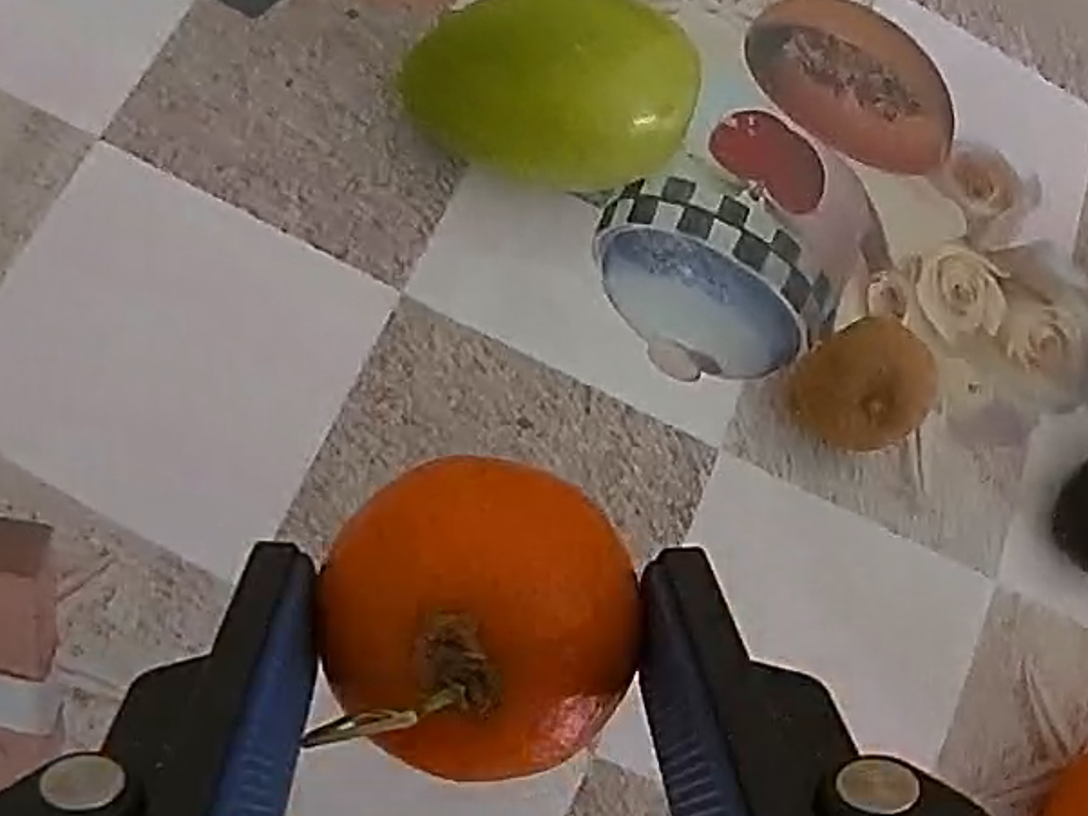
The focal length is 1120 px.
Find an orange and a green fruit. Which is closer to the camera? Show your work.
Orange: pixel (480, 594), depth ≈ 11.0 cm
Green fruit: pixel (571, 89), depth ≈ 19.1 cm
Depths: 11.0 < 19.1
Closer: orange
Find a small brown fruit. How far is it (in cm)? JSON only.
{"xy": [862, 391], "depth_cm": 19.4}
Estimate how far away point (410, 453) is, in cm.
19.7
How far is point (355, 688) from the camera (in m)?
0.114
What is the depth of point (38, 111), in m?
0.209
